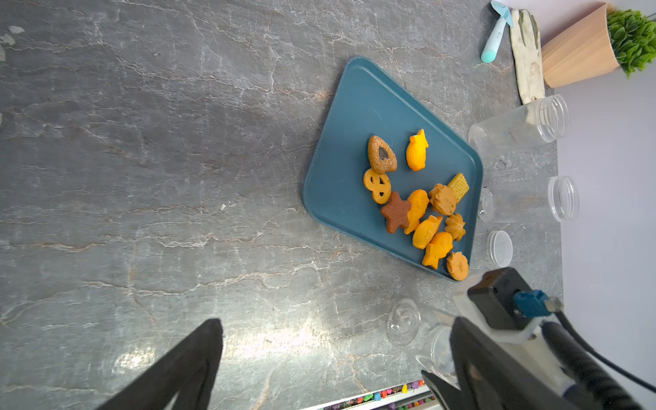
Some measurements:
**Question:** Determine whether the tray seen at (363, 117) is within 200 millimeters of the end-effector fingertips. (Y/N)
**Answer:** N

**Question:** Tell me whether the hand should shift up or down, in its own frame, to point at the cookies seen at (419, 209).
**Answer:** Down

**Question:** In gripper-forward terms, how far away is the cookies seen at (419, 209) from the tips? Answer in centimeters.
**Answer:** 22.0 centimeters

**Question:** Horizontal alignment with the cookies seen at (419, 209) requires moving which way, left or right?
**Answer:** Right

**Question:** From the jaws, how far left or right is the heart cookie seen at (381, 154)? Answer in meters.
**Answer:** Right: 0.068 meters

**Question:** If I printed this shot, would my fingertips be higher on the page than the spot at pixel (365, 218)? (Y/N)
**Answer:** N

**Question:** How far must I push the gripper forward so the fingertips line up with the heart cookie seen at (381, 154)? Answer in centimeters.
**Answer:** 23.7 centimeters

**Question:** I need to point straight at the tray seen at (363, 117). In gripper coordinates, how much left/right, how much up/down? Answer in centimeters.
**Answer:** Right: 4.4 centimeters, up: 4.4 centimeters

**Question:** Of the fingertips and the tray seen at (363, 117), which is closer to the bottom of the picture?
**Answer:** The fingertips

